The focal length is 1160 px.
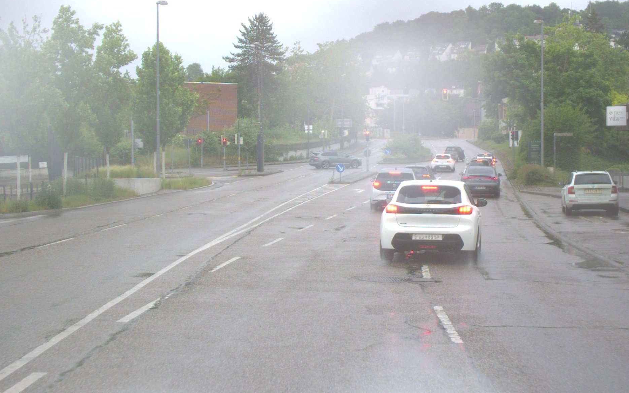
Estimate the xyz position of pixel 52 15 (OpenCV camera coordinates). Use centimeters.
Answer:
(-897, -616, 3956)

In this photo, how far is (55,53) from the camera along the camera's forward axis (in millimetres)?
39081

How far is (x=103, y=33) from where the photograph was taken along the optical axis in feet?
145

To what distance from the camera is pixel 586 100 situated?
79.0m

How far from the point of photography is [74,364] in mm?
9147

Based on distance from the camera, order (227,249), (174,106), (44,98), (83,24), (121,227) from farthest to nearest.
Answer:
1. (174,106)
2. (83,24)
3. (44,98)
4. (121,227)
5. (227,249)

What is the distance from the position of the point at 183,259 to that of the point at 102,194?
86.6 feet

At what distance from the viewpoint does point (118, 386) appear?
8200 mm

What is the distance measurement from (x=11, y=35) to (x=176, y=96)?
92.3 feet

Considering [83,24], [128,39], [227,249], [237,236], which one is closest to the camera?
[227,249]

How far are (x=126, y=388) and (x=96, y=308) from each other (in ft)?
15.7

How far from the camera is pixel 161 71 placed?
62.3 meters

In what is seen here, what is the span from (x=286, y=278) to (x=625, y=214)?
927 inches

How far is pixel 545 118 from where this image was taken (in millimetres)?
73758

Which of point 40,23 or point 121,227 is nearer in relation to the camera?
point 121,227

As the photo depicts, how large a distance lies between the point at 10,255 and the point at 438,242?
7.30m

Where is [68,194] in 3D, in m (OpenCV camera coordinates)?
(-8.10, -0.07, 38.08)

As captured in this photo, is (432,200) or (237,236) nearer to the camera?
(432,200)

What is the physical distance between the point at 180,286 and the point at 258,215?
778 inches

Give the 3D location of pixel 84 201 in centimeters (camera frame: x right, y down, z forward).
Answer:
(-804, 18, 4042)

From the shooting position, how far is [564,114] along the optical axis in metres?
73.3

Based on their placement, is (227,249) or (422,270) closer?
(422,270)

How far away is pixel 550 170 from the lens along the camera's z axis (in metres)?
64.4
